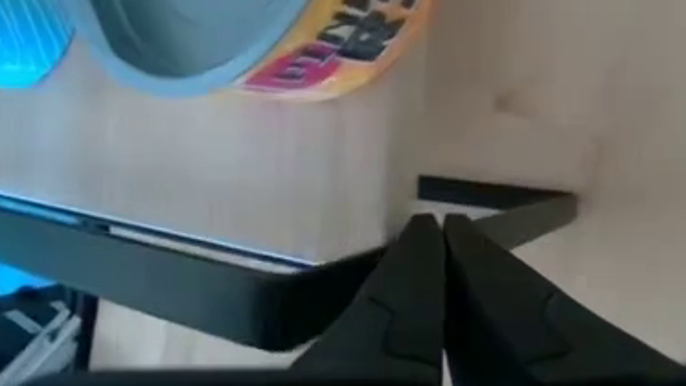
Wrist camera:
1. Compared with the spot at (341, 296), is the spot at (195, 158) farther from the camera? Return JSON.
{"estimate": true}
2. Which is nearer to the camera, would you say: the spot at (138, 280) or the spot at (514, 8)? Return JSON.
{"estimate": "spot at (138, 280)"}
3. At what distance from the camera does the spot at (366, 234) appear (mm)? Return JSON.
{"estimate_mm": 116}
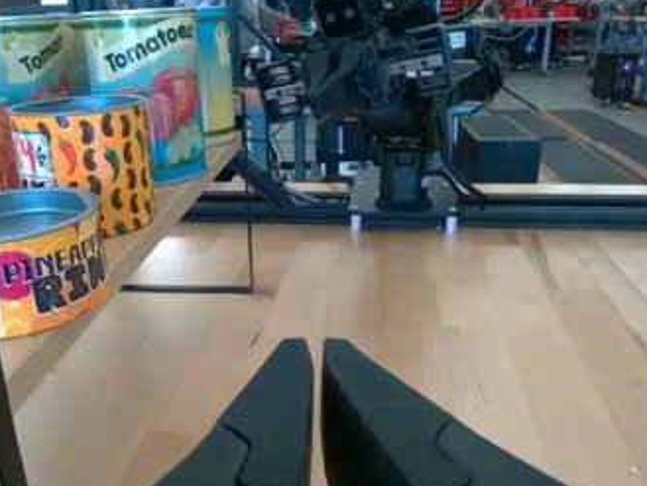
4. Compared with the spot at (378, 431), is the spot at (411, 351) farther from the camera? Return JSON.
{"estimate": true}
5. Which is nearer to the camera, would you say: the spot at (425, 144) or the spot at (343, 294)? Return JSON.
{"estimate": "spot at (343, 294)"}
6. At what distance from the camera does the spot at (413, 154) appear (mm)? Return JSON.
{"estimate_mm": 739}
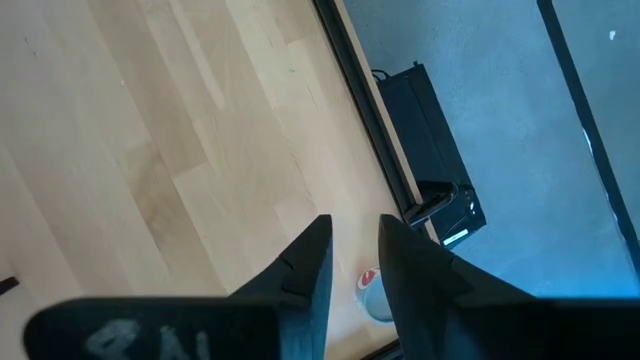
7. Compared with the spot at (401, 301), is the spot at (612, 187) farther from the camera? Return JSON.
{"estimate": true}
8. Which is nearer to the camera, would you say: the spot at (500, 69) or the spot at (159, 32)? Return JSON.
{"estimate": "spot at (159, 32)"}
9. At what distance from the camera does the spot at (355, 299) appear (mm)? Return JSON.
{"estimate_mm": 422}
